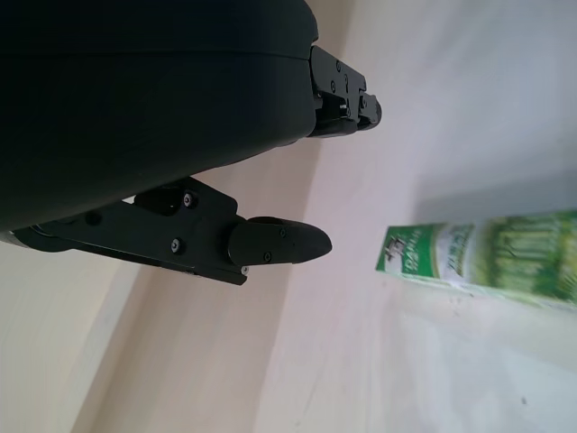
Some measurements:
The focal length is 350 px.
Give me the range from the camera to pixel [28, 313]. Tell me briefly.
46.1 cm from the camera.

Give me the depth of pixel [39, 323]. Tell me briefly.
Around 46.9 cm.

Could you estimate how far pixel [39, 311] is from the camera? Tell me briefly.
Close to 46.8 cm.

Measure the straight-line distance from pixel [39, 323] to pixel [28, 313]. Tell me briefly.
That's roughly 1.9 cm.

